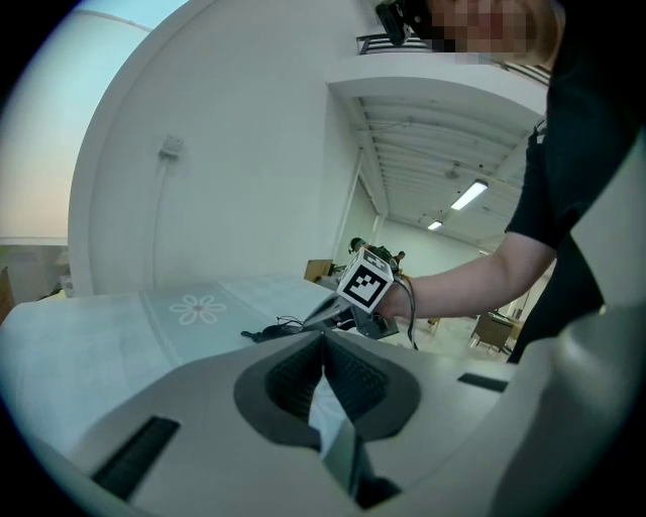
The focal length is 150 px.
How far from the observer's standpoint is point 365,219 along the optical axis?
368.7 centimetres

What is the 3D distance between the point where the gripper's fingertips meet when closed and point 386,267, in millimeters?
169

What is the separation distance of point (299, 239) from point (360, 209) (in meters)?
2.321

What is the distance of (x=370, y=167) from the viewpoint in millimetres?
2380

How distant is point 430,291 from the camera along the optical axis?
0.220 metres

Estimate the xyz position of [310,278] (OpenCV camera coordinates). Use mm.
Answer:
(-147, 237, 1751)

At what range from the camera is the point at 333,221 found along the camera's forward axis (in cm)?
187.7

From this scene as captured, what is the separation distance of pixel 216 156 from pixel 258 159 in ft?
0.833

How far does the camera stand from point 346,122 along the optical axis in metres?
1.387

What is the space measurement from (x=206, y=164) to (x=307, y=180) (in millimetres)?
801

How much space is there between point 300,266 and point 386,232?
370.2 cm

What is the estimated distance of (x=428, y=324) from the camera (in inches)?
108.10

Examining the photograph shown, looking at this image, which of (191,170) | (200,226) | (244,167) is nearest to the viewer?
(191,170)

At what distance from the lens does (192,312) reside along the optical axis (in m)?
0.319

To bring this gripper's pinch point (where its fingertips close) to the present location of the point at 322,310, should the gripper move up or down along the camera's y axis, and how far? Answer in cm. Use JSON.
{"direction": "down", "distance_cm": 5.5}

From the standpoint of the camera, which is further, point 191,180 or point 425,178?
point 425,178

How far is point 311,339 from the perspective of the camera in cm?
9.3

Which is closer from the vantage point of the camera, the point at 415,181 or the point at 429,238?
the point at 415,181

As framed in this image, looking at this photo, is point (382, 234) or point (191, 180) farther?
point (382, 234)

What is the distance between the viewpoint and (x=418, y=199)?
313.3cm

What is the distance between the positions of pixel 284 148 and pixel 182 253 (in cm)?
86.5

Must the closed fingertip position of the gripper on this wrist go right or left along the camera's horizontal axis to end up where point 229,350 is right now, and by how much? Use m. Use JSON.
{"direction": "left", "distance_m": 0.204}

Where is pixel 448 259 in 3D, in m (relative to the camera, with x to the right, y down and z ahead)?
(3.609, 0.034, 3.669)

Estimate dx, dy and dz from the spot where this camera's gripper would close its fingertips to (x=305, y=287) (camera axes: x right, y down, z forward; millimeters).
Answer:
(-97, 95, 645)

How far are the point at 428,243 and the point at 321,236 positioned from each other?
3823 millimetres

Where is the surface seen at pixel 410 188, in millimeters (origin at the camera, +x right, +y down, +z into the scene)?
(1858, -1484, 2833)

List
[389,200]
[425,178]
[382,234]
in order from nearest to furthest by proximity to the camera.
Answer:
[425,178]
[389,200]
[382,234]
